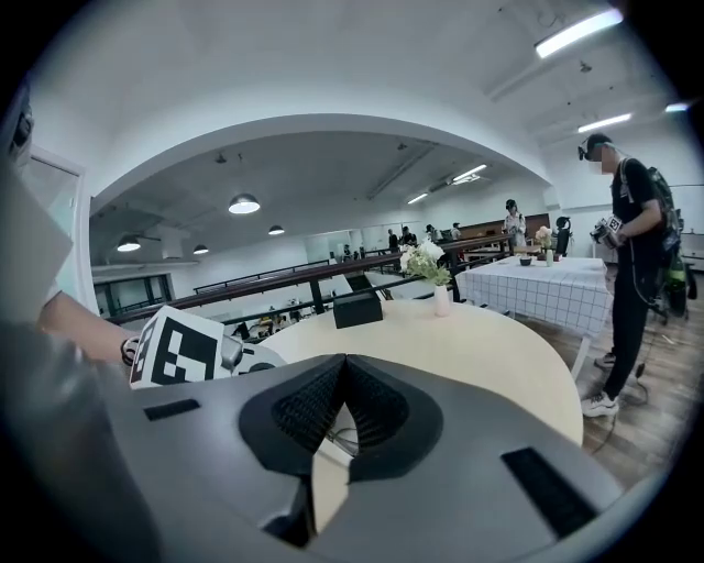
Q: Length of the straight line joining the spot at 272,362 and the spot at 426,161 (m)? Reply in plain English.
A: That's roughly 5.05 m.
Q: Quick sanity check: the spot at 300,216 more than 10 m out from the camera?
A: no
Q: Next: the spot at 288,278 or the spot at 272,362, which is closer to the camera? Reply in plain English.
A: Looks like the spot at 272,362.
